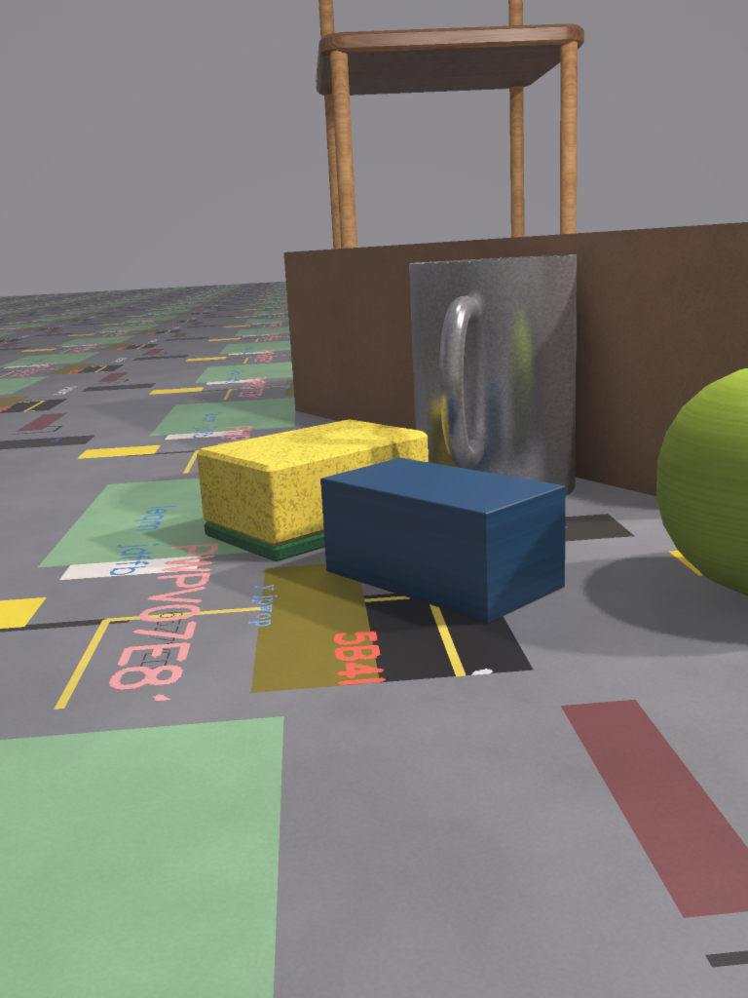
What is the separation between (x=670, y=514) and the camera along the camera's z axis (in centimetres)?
29.1

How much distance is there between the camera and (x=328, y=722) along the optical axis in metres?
0.234

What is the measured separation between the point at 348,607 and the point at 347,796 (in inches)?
4.41

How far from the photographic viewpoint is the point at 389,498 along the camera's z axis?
12.26 inches

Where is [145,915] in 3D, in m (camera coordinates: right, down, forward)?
(-0.042, 0.077, 0.168)

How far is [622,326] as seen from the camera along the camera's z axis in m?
0.422

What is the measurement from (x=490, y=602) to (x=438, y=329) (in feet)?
0.533

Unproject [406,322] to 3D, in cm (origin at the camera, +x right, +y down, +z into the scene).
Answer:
(2.0, -11.0, 56.6)

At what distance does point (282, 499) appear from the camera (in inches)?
14.02

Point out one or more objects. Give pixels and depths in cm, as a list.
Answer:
- sponge [283,481]: 35.5 cm
- block [446,535]: 29.5 cm

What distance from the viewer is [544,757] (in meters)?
0.213

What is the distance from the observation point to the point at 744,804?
0.191 m

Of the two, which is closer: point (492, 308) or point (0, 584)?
point (0, 584)

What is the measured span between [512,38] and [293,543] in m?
1.369

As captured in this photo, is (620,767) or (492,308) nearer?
(620,767)

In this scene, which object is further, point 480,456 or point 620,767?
point 480,456

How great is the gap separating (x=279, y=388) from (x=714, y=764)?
26.69 inches

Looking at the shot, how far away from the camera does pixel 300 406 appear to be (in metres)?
0.705
